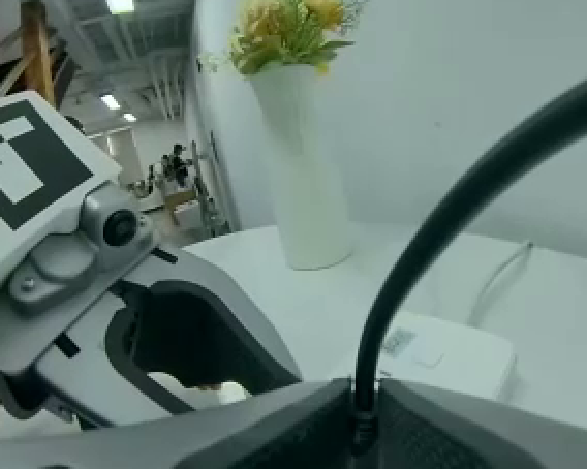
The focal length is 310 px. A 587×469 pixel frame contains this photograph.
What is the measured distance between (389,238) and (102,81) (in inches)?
173.34

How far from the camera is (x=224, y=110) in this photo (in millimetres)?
2058

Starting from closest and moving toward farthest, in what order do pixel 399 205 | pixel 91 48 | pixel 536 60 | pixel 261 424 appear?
pixel 261 424 → pixel 536 60 → pixel 399 205 → pixel 91 48

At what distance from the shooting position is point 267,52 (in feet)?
0.95

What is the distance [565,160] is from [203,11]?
2.59m

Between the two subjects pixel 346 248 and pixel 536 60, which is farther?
pixel 346 248

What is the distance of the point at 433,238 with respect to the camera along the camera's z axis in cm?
6.4

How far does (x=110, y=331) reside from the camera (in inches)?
4.96

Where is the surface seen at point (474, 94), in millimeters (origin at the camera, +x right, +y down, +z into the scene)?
(224, -182, 331)

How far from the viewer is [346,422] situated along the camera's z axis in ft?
0.33

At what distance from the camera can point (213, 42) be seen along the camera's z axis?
1877 mm

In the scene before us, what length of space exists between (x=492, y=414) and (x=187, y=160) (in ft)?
13.21

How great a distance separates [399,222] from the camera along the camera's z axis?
0.56 metres

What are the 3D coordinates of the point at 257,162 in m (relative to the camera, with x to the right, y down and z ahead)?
(-0.190, -0.368, 1.591)

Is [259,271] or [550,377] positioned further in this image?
[259,271]

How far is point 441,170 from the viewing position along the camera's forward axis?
16.66 inches

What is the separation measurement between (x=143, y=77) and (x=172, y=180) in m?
1.30

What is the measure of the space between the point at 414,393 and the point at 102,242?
0.14 m

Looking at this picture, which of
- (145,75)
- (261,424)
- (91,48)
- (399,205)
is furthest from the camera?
(145,75)

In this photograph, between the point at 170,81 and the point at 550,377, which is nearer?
the point at 550,377

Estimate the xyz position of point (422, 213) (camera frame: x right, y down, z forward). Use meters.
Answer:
(0.215, -0.035, 0.488)

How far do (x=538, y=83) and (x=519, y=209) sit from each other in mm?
152

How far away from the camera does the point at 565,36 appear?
202mm
